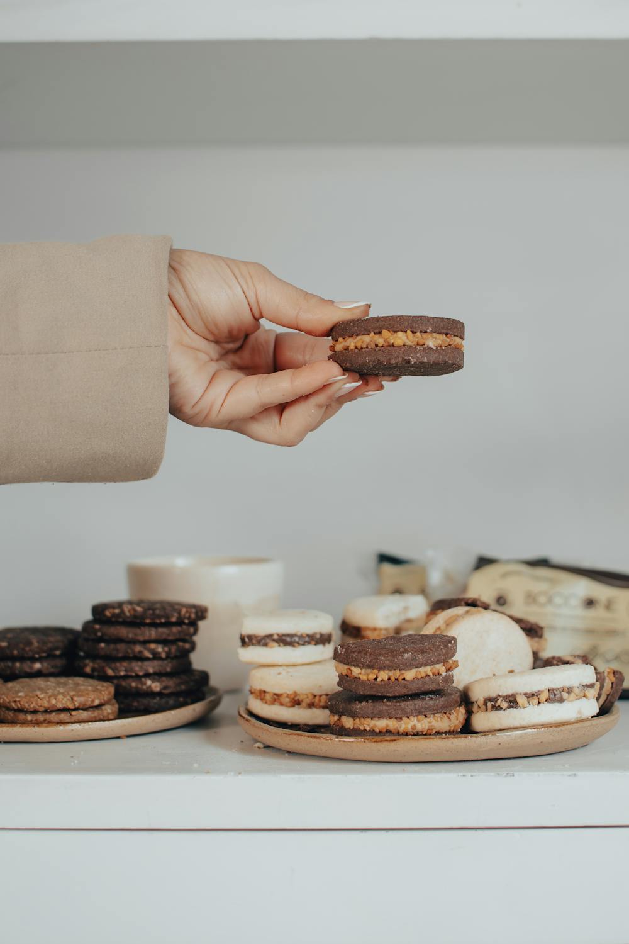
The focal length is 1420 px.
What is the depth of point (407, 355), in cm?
66.4
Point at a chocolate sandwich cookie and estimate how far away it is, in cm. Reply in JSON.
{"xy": [397, 713], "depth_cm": 67.5}
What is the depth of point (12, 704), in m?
0.74
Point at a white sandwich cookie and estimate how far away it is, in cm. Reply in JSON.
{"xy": [533, 698], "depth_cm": 68.5}
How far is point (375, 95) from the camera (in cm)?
97.3
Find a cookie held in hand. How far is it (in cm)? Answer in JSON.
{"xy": [399, 345], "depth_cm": 66.7}
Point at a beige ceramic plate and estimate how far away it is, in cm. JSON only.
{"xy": [436, 742], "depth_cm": 66.6}
